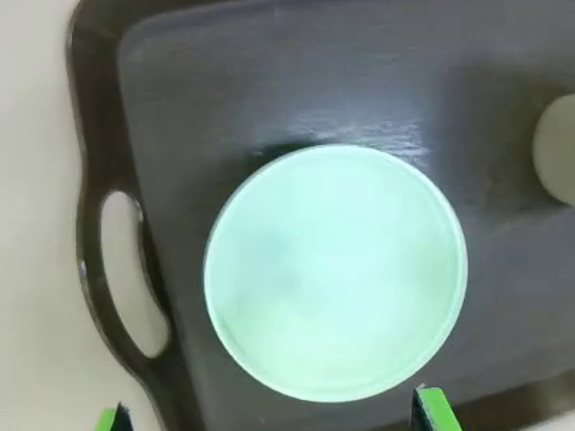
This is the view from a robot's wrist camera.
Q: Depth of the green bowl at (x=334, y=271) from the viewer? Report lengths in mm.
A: From the look of it, the green bowl at (x=334, y=271) is 260 millimetres from the camera.
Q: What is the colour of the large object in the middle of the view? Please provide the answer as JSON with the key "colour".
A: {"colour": "pale green"}
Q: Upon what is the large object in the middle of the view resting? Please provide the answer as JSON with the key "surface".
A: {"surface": "dark tray with a handle"}
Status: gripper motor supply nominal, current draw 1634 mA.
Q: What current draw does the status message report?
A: The reported current draw is 1634 mA.
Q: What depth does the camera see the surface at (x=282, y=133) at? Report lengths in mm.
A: From the look of it, the surface at (x=282, y=133) is 252 millimetres from the camera.
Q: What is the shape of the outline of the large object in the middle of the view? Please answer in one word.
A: Round
